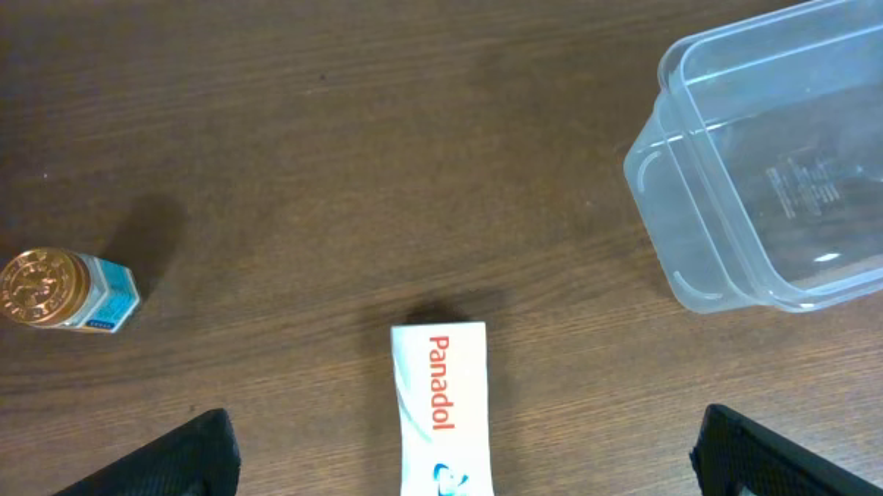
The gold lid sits 0.231 m from the camera.
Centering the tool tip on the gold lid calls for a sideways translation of 0.209 m to the left.
